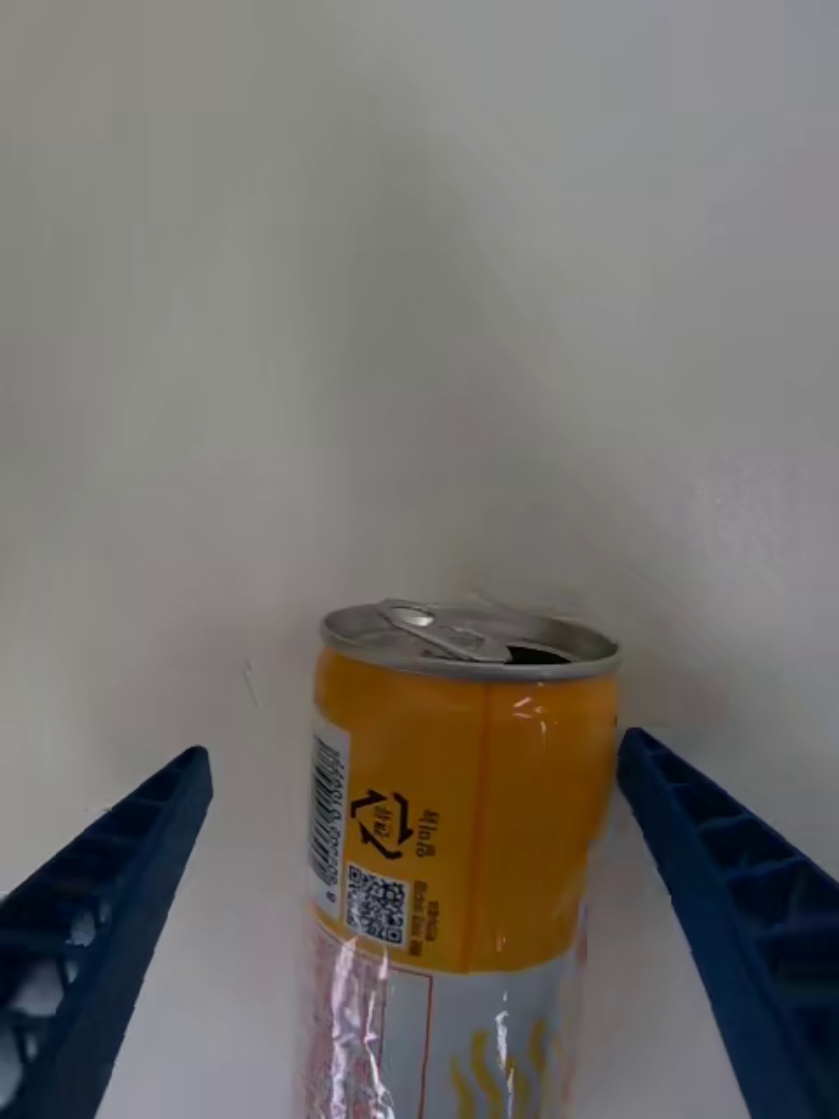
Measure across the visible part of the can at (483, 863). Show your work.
Actual size ~ 4.4 cm
Endpoints: (310, 857), (588, 868)
Apparent size = sqrt((588 - 310)**2 + (868 - 857)**2) = 278 px
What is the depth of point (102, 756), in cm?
17.1
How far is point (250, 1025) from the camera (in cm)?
16.6
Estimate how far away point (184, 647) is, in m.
0.163
